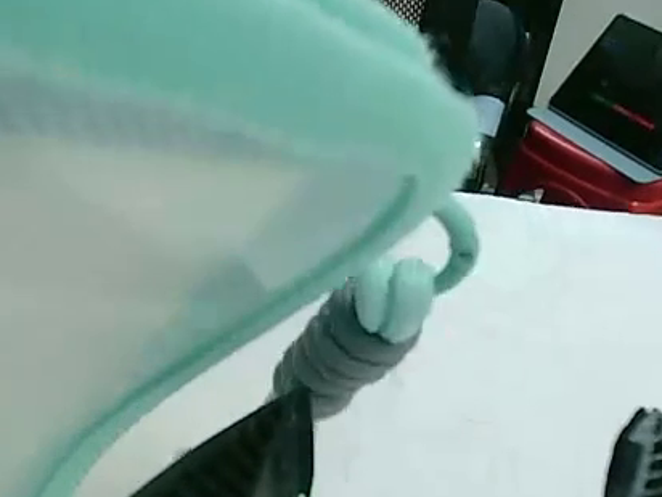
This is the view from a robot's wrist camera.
Estimate, in the real 3D scene, the distance from pixel column 217, row 481 to pixel column 616, row 385. Looks like 23.8 centimetres.
Estimate, in the real 3D scene, the distance from pixel column 505, row 414 to pixel column 500, row 383. Looks like 1.6 centimetres.
Estimate, in the real 3D scene, the distance from pixel column 457, row 322 to pixel column 399, row 425. Looks like 6.6 centimetres.
Pixel column 457, row 322 vs pixel column 416, row 454, which is nearer the lens? The nearer one is pixel column 416, row 454.
I want to know how far pixel column 399, row 425 is from the camera. The depth is 27.1 centimetres.
From the camera, how far is pixel column 505, row 414? 28.0 centimetres from the camera.
Pixel column 616, row 385 closer than pixel column 217, row 481? Nope
